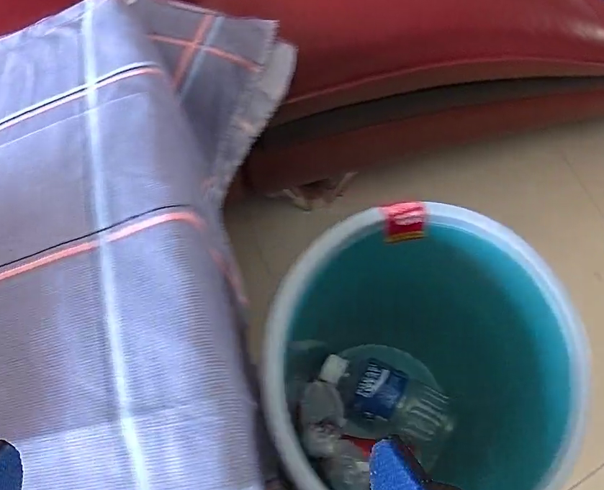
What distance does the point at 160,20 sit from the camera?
437mm

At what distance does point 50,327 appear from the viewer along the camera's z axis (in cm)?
20.7

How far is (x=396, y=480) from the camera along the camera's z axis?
3.69 inches

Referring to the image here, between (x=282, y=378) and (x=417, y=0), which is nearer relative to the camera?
(x=282, y=378)

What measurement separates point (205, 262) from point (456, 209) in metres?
0.19

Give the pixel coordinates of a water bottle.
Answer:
[389,394]

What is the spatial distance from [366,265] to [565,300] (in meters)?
0.16

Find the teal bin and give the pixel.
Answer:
[426, 376]

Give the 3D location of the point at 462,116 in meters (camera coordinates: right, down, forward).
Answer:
(0.270, -0.216, 0.678)

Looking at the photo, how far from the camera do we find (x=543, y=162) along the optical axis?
917mm

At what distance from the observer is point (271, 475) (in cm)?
22.7

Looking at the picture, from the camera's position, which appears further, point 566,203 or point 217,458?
point 566,203

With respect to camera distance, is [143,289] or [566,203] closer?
[143,289]

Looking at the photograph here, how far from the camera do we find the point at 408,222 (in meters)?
0.32

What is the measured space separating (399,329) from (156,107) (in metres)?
0.34

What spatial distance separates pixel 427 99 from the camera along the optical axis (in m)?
0.61

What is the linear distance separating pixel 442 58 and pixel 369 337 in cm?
37.3

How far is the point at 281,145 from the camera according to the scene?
59.8 cm

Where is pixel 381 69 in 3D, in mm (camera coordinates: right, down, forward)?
(106, -217, 515)
